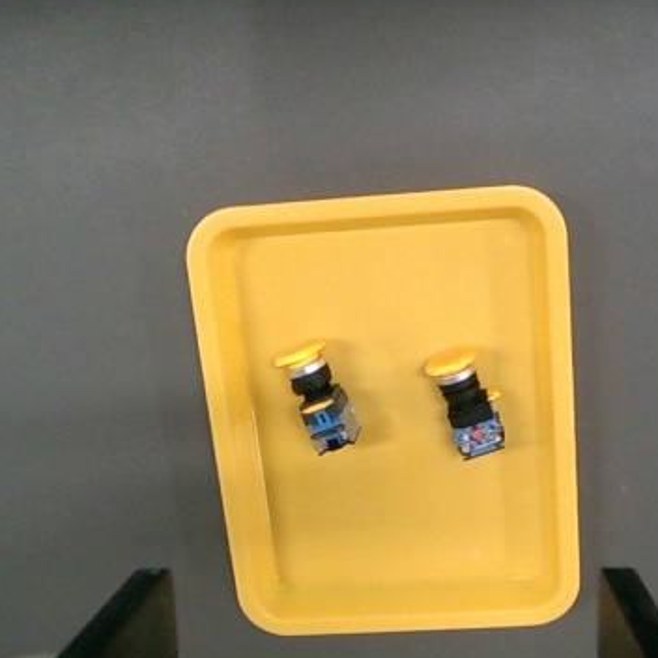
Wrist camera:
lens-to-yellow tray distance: 579mm
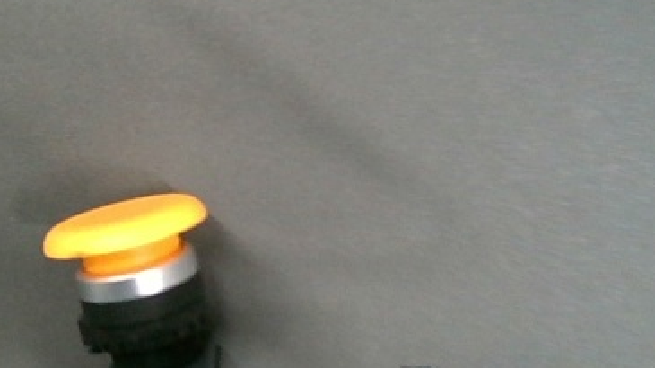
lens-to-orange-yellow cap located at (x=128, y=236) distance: 155mm
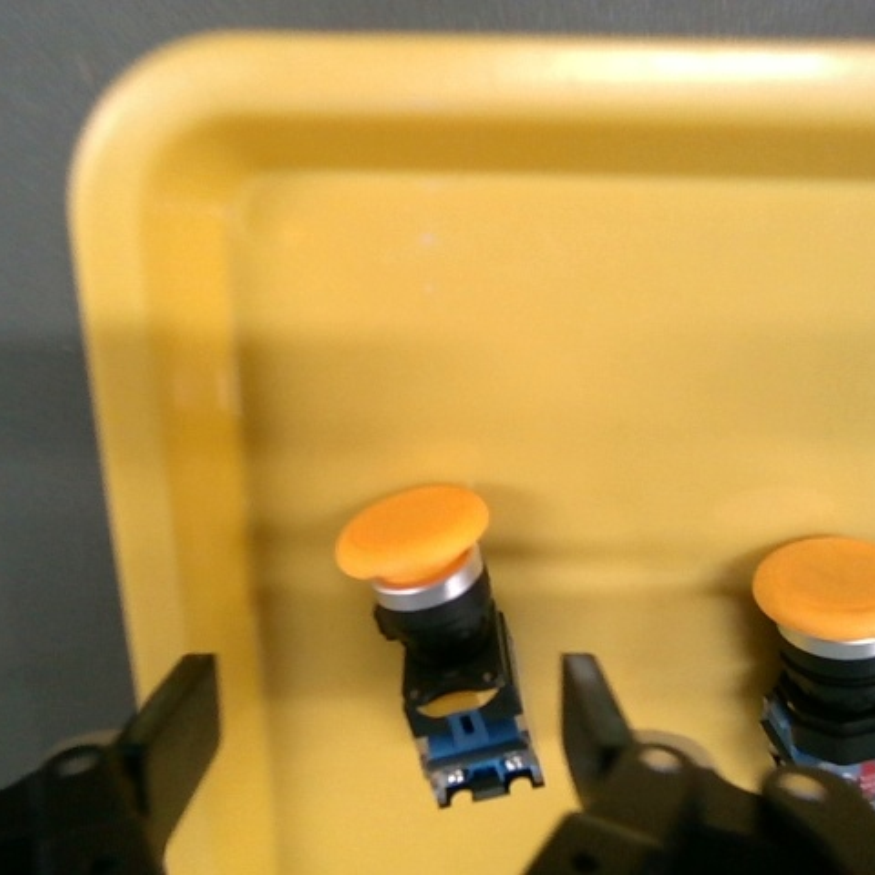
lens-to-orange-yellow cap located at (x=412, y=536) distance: 170mm
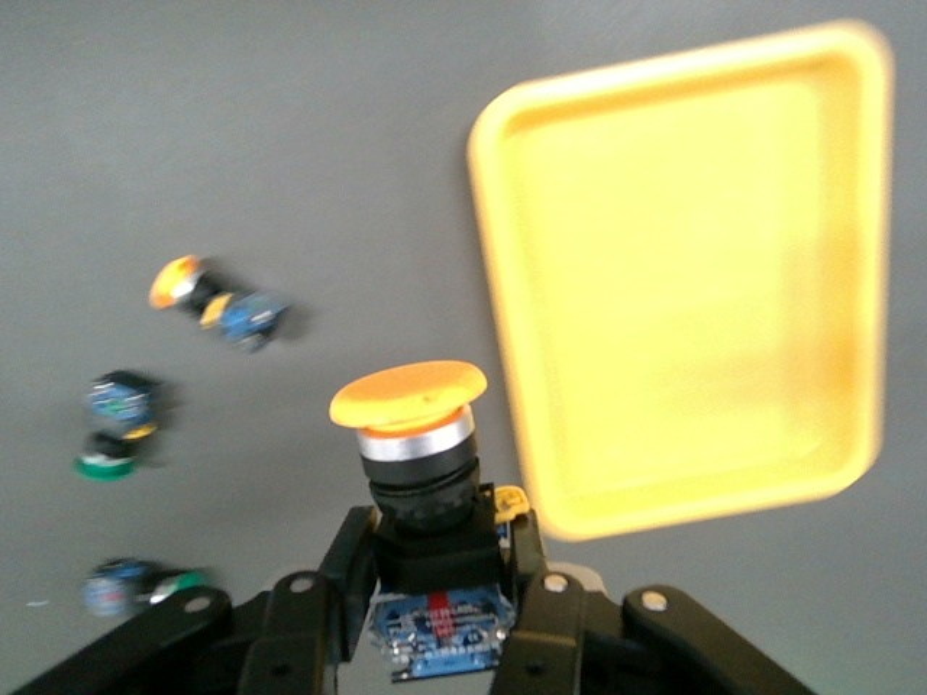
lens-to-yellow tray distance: 398mm
